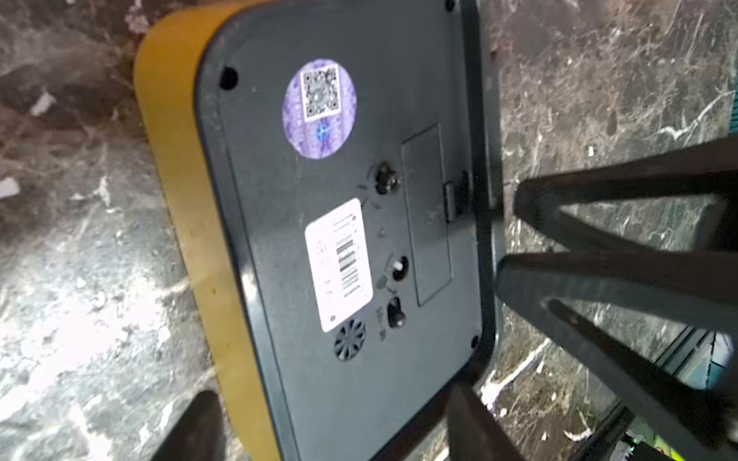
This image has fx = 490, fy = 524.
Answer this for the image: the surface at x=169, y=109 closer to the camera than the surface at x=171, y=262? Yes.
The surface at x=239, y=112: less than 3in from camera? No.
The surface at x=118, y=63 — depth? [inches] 4.6in.
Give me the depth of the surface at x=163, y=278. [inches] 5.6in.
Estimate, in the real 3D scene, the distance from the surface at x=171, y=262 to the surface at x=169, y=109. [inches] 2.0in.
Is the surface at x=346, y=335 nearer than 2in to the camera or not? No.
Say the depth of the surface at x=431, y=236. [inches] 6.5in.
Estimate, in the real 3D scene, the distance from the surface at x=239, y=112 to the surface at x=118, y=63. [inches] 1.6in.
